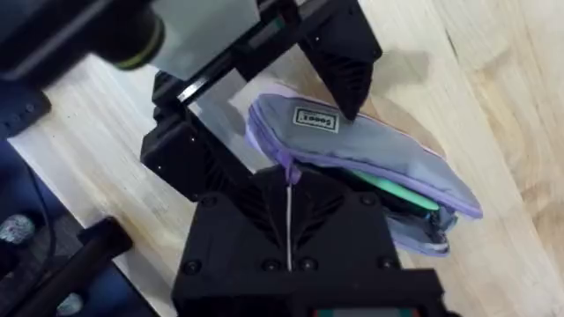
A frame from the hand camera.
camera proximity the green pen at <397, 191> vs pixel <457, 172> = green pen at <397, 191>
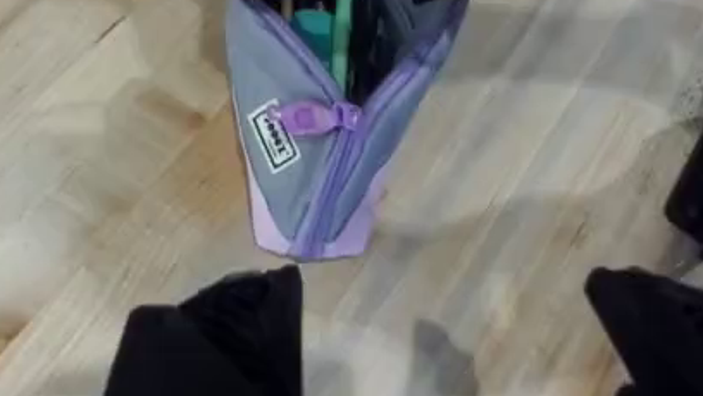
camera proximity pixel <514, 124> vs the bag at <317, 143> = bag at <317, 143>
